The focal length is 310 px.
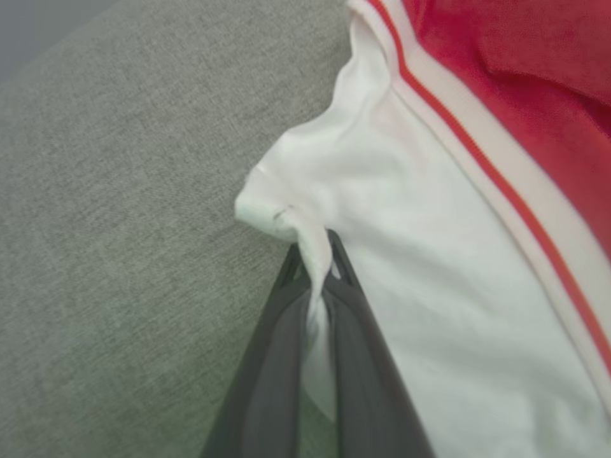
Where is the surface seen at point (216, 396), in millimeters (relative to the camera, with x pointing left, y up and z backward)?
(27, -50, -94)

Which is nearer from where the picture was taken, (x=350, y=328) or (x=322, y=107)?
(x=350, y=328)

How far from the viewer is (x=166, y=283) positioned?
0.100 meters

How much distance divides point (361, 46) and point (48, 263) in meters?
0.130

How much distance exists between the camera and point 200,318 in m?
0.097

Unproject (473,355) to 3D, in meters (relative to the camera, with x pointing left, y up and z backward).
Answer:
(-0.048, -0.036, -0.088)

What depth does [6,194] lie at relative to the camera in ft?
0.367

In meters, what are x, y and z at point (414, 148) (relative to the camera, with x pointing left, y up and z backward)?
(-0.035, 0.026, -0.097)

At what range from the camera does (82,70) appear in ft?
0.398

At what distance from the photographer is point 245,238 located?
100mm

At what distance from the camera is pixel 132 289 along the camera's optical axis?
0.100 m

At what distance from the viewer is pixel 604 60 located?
72 mm

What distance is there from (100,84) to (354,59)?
0.098 metres

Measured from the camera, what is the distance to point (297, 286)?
0.082 metres

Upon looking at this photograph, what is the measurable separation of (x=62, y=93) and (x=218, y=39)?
6.8cm

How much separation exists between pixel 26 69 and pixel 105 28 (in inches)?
1.57

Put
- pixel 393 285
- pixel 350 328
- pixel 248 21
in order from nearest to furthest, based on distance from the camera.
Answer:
pixel 350 328
pixel 393 285
pixel 248 21

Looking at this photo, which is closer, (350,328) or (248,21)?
(350,328)

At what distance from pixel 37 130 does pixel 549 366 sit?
19.2 cm

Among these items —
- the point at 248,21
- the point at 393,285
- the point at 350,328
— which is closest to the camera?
the point at 350,328

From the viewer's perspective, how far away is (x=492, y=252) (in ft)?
0.299

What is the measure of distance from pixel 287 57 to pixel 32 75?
0.367ft

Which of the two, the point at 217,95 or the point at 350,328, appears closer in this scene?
the point at 350,328
